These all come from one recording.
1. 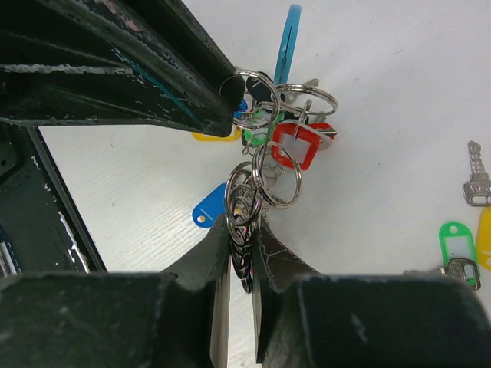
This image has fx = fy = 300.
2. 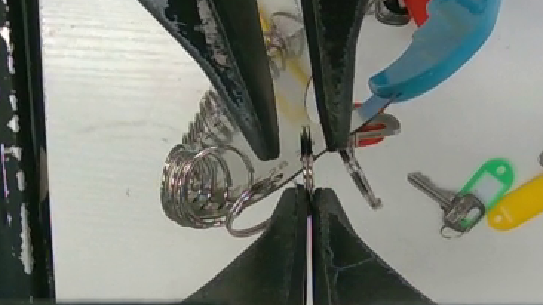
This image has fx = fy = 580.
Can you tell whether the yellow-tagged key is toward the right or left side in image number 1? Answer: right
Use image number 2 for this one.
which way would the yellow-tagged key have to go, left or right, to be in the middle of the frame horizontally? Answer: left
